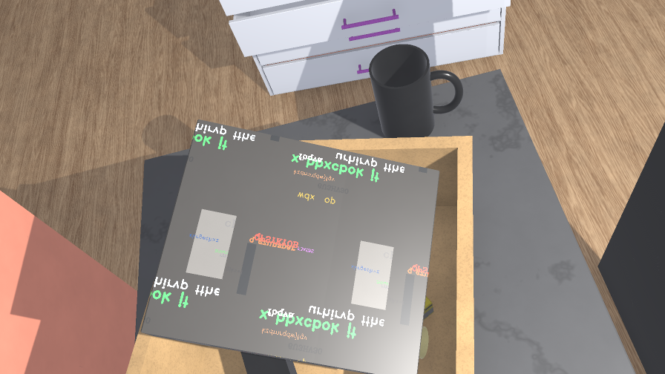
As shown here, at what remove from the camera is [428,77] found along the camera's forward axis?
63.2 centimetres

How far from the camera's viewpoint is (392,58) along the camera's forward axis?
2.195 ft

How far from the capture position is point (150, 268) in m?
0.690

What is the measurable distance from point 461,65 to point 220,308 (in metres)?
1.602

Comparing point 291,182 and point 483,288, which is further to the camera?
point 483,288

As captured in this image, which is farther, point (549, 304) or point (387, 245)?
point (549, 304)

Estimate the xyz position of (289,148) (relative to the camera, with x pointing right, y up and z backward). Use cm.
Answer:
(-3.6, 3.2, -47.1)

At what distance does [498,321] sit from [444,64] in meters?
1.432

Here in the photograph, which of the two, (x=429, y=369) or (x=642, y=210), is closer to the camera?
(x=429, y=369)

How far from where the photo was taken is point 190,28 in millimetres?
2260

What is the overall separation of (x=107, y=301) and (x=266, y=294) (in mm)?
712

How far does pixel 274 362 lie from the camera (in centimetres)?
55.2

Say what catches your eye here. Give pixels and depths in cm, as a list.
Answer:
- box [296,253]: 44.5 cm
- mug [410,100]: 63.5 cm

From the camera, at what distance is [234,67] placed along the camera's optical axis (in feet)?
6.831

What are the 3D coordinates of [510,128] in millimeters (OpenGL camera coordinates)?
(221, 72, -687)

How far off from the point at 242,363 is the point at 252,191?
23.7cm

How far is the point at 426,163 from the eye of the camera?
576mm

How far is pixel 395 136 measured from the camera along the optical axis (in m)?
0.697
